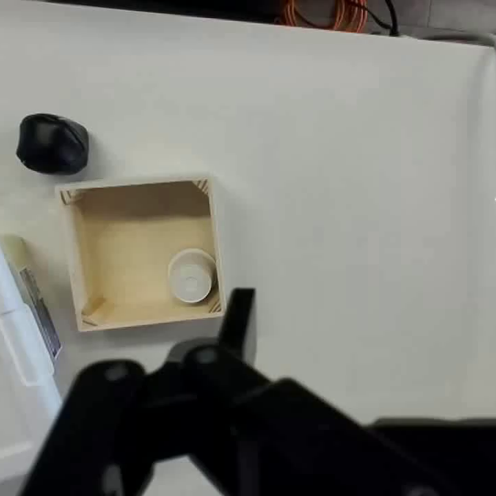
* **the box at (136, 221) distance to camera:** 50 centimeters
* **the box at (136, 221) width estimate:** 14 centimeters
